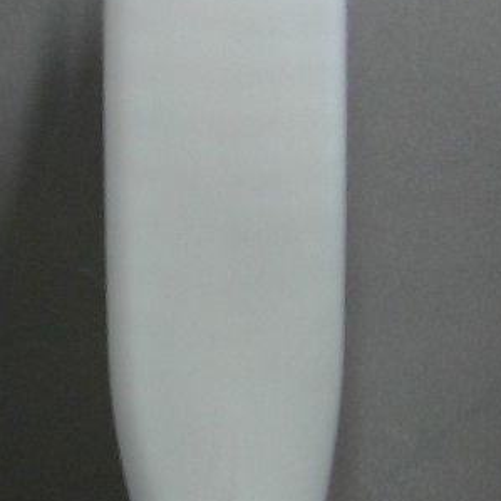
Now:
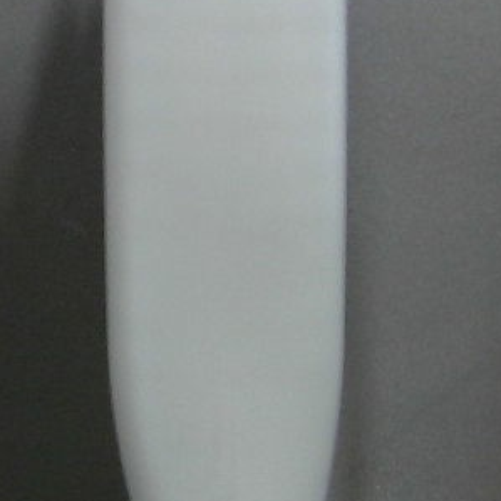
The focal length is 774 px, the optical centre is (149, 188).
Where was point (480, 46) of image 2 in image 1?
[477, 94]
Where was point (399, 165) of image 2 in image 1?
[400, 210]
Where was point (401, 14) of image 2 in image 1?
[400, 65]
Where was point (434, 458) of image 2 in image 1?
[438, 491]
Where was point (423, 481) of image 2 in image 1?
out of view
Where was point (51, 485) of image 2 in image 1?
out of view
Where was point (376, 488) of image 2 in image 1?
out of view
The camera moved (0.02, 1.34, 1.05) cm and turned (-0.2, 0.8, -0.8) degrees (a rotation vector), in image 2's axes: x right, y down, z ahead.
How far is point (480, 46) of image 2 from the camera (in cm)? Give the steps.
Match in image 1: (477, 94)
Lens distortion: small
Corrected for the turn = (477, 94) rotated by (0.2, -0.8, 0.8) degrees = (466, 96)
Disparity in y = 96 - 46 = 50 px
Pixels from centre = 96 - 188 = -92 px
Depth = (focal length × move down - pixels from centre × move ahead) / disparity = (774 × 1.34 - (-92) × 1.05) / 50 = (1037.16 - (-96.6)) / 50 = 1133.76 / 50 = 22.7 cm
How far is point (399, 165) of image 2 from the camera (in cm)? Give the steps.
Match in image 1: (400, 210)
Lens distortion: small
Corrected for the turn = (400, 210) rotated by (0.2, -0.8, 0.8) degrees = (388, 211)
Disparity in y = 211 - 165 = 46 px
Pixels from centre = 211 - 188 = 23 px
Depth = (focal length × move down - pixels from centre × move ahead) / disparity = (774 × 1.34 - 23 × 1.05) / 46 = (1037.16 - 24.15) / 46 = 1013.01 / 46 = 22.0 cm
